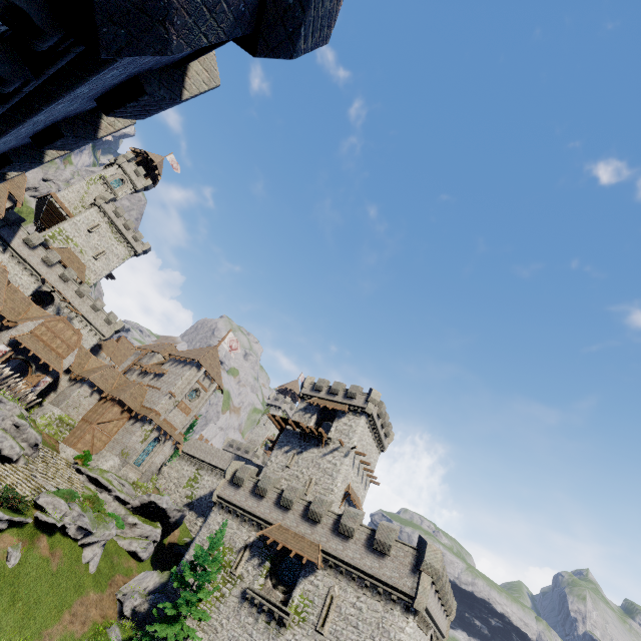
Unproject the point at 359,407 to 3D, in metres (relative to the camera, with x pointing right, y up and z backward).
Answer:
(4.88, -10.96, -40.56)

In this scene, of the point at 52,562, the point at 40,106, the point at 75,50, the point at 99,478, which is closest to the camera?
the point at 75,50

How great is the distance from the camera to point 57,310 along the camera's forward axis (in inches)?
1875

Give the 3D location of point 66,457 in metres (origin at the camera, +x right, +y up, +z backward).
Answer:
(-26.91, -14.49, -33.97)

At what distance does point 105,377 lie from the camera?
40.4 metres

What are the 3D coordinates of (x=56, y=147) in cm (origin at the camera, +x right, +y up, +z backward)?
(-609, 399, -739)

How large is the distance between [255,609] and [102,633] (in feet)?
36.7

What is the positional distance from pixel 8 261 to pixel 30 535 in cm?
3669

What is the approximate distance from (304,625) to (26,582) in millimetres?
19118

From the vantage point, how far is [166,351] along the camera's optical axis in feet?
165

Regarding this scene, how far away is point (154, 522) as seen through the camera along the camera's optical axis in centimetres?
3625

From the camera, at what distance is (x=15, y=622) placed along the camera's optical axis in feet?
65.1

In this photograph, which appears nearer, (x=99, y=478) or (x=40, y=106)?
(x=40, y=106)

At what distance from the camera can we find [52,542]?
80.4 ft

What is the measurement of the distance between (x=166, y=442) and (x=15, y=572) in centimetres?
2003

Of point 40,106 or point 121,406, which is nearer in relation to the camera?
point 40,106

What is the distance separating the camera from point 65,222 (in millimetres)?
52438

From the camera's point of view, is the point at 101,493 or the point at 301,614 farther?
the point at 101,493

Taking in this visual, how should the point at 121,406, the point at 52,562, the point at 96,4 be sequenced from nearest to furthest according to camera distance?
1. the point at 96,4
2. the point at 52,562
3. the point at 121,406

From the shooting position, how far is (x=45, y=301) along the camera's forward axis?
47438 mm

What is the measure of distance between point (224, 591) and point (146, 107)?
3307 centimetres

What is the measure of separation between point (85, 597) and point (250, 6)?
3703 centimetres

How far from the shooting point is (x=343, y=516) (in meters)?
26.4
